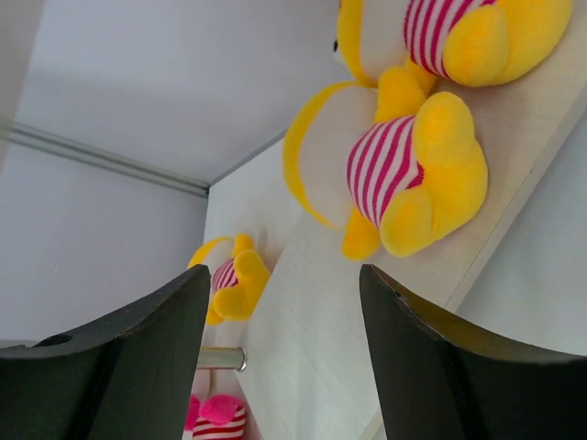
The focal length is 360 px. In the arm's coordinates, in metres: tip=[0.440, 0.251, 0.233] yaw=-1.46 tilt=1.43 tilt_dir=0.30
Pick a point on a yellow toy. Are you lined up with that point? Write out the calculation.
Yellow toy: pixel (473, 43)
Spot straight below the gripper: (513, 326)
Gap right in the picture ≈ 0.069 m (measured in the arm's xy plane; from this camera angle, the point appears left of the landing spot)
Gap up in the picture ≈ 0.135 m
Picture right, in the arm's axes = (cos(yaw), sin(yaw)) = (cos(-1.46), sin(-1.46)) = (0.111, -0.994)
Picture up, in the arm's axes = (-sin(yaw), cos(yaw)) = (0.994, 0.111)
Move = gap right · picture right + gap up · picture up = 0.069 · (0.111, -0.994) + 0.135 · (0.994, 0.111) = (0.142, -0.054) m
New position = tip + move = (0.440, 0.251) + (0.142, -0.054) = (0.582, 0.197) m
Distance to move = √(0.142² + (-0.054)²) = 0.152 m
Lined up (within 0.02 m)? 0.152 ≥ 0.02, so no
